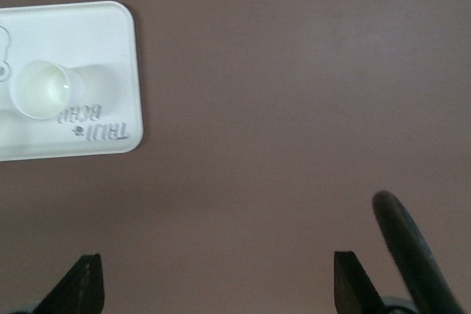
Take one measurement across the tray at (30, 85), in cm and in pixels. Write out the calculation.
Physical span ≈ 22.1 cm
Opposite edges: (25, 7), (35, 157)
Span in pixels = √((35 - 25)² + (157 - 7)²) = 150 px
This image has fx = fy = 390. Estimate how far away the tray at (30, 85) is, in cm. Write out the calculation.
Distance from the camera = focal length × physical span / span in pixels = 390 × 22.1 / 150 = 57.5 cm
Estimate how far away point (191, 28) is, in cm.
57.5
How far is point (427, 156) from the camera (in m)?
0.591
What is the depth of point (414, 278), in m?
0.111
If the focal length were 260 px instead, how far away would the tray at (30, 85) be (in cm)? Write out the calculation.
Distance from the camera = focal length × physical span / span in pixels = 260 × 22.1 / 150 = 38.3 cm
